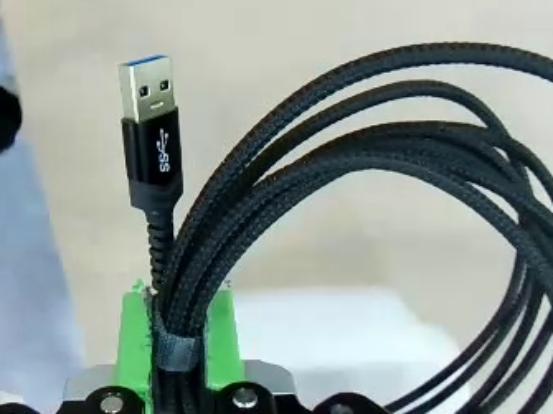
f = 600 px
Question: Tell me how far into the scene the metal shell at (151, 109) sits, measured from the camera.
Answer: About 4.8 in.

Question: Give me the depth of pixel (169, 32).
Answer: It's 14.0 in away.

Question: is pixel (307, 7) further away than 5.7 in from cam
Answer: yes

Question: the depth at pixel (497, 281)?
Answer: It's roughly 16.6 in from the lens.

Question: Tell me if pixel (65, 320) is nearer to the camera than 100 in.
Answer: yes

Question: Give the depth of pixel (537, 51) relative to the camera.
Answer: Pixel (537, 51) sits about 14.4 in away.

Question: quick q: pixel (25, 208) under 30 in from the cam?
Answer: no

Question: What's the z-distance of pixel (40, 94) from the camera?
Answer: Looks like 14.3 in.

